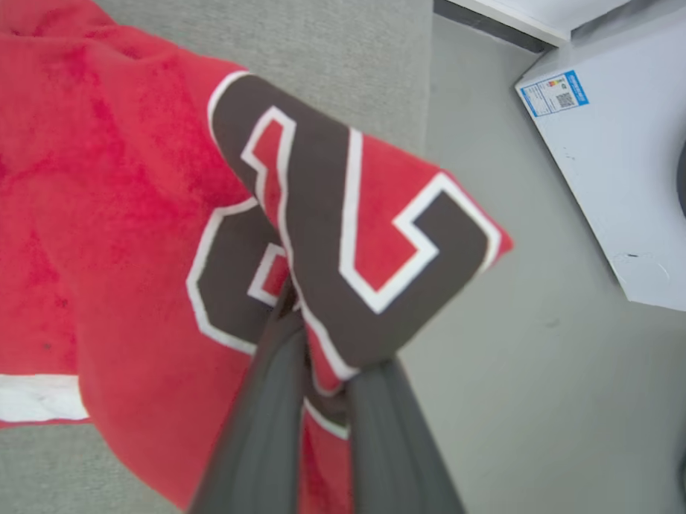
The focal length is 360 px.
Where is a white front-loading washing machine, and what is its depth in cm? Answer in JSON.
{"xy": [596, 202], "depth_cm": 79.8}
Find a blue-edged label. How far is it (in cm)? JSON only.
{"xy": [554, 92], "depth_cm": 70.8}
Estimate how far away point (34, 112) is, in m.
0.127
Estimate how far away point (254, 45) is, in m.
0.197
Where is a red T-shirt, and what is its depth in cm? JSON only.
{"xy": [31, 186], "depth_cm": 13.2}
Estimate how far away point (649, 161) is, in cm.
65.2
